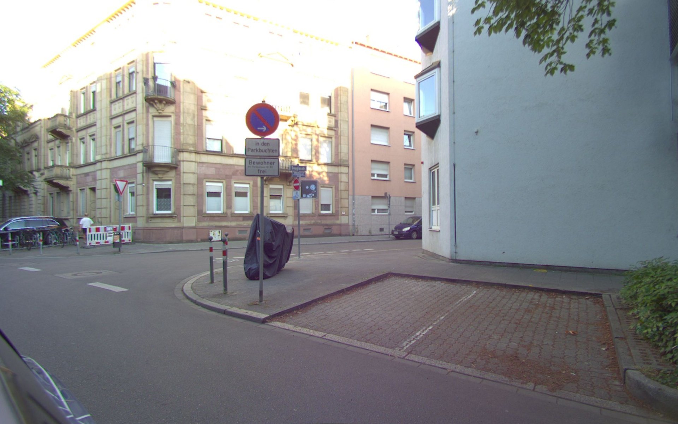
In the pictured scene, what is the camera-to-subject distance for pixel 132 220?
68.2 feet

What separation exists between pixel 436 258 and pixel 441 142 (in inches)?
142

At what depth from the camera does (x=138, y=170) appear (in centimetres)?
2006

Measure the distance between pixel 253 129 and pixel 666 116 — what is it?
855cm

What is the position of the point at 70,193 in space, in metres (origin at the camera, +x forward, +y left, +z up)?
(25.77, 19.27, 1.23)

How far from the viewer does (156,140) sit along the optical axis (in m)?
19.9

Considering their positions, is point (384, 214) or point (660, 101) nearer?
point (660, 101)

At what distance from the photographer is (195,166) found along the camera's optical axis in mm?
20344

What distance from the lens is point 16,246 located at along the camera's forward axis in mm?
17532

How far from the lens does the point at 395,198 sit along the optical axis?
28526 millimetres

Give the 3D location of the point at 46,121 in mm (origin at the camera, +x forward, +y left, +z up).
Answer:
(29277, 23838, 7260)

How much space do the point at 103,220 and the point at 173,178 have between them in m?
6.79

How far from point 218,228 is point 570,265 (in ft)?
58.1

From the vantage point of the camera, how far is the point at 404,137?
103 feet

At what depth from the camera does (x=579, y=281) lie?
7.29 m

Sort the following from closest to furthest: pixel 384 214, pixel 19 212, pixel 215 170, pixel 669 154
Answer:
pixel 669 154
pixel 215 170
pixel 384 214
pixel 19 212

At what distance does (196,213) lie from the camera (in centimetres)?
2029

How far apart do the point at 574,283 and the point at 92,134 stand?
2809cm

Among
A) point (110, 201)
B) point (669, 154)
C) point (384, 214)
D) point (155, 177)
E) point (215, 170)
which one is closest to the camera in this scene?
point (669, 154)

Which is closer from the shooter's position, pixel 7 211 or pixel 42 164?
pixel 42 164

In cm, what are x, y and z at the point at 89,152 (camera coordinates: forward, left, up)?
(2444, 1697, 391)

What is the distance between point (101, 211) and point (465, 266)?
23.1m
